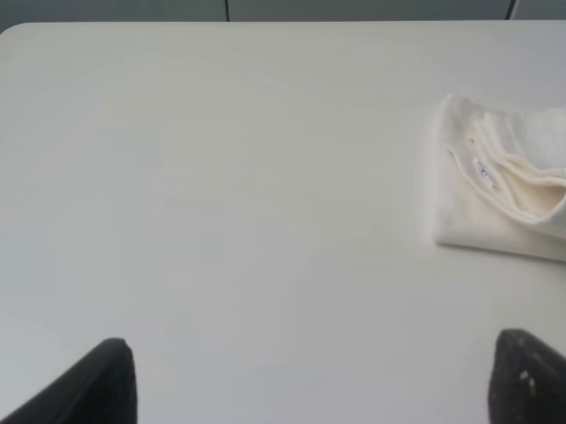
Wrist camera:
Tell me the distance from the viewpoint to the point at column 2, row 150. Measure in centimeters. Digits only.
51.7
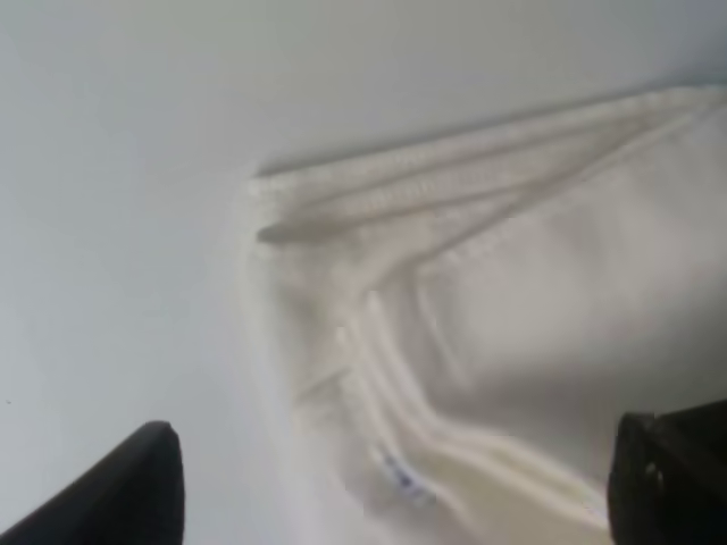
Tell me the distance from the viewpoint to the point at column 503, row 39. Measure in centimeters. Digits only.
25.7
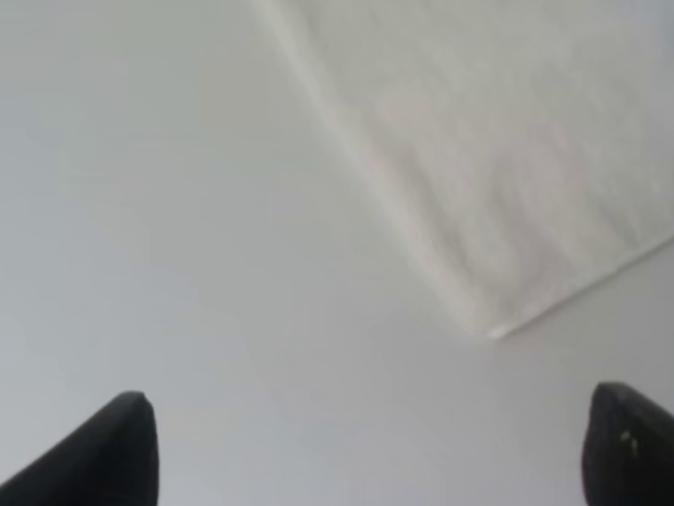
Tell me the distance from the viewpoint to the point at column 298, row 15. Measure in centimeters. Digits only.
37.6
